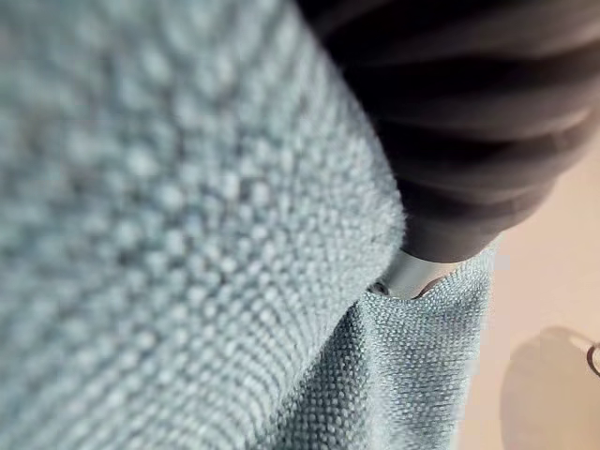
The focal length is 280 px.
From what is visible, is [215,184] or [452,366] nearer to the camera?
[215,184]

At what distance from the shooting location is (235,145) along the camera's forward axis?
64 millimetres

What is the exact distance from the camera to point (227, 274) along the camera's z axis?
0.071 m

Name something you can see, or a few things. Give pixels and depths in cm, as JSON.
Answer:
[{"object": "blue cushion", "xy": [187, 235], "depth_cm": 6.4}]

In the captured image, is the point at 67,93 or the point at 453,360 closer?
the point at 67,93

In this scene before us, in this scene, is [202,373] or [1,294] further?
[202,373]

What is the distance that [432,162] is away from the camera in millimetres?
67

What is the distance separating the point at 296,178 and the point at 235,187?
0.054 feet

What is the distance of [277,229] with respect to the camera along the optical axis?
76 mm

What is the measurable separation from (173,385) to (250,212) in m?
0.046

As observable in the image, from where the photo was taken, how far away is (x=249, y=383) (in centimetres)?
9.1

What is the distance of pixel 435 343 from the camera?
9.5 cm

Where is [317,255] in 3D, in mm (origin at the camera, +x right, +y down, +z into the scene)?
(3, 7, 90)

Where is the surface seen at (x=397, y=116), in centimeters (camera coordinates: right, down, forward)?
(1.9, -2.5, 6.1)

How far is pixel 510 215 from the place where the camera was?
78 millimetres

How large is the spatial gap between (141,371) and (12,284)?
30mm

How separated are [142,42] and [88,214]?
0.034 metres

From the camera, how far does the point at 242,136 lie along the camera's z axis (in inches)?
2.51
